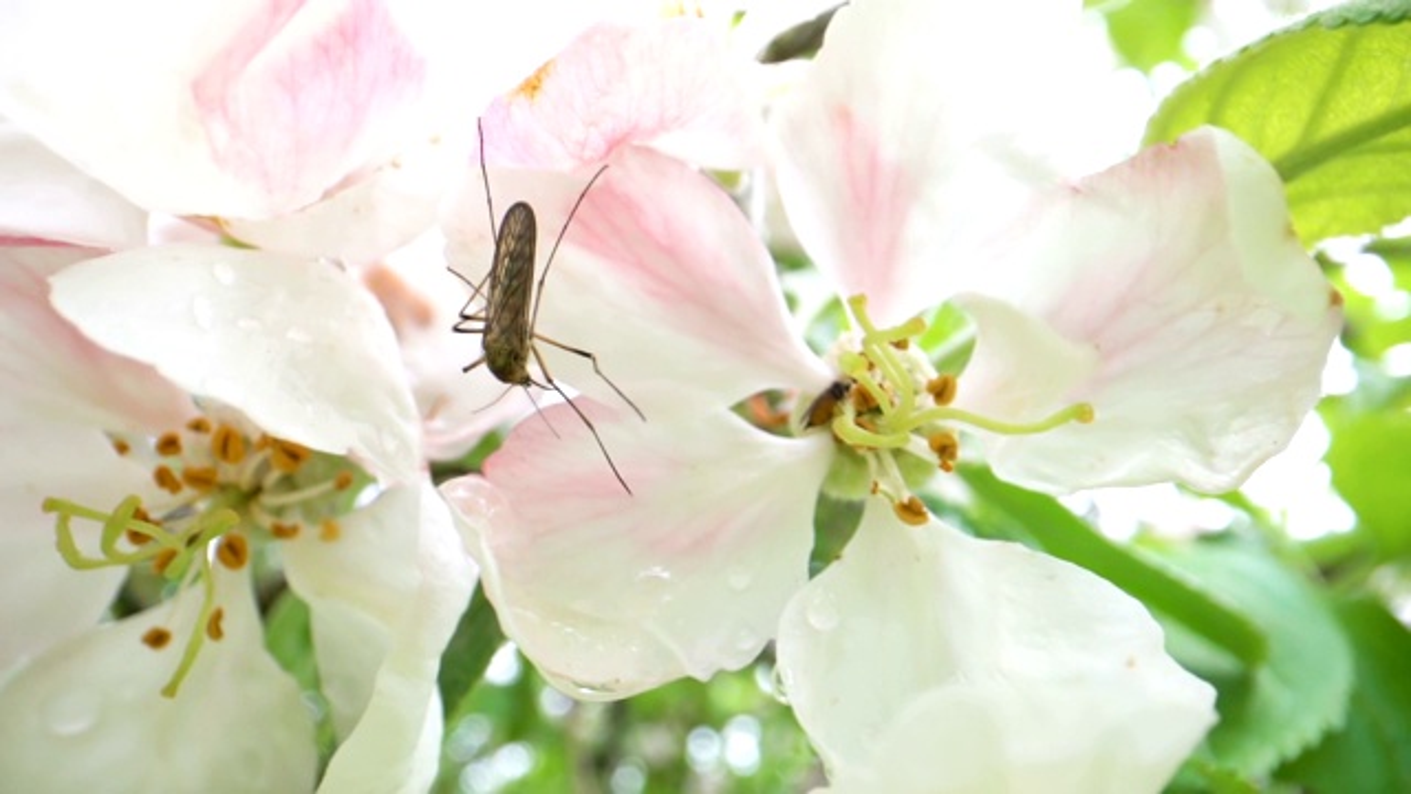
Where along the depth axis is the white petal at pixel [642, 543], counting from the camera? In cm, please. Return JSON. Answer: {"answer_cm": 10.8}
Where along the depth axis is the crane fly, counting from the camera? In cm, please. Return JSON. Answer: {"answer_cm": 10.6}
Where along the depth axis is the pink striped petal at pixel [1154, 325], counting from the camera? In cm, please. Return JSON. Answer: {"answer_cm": 10.7}
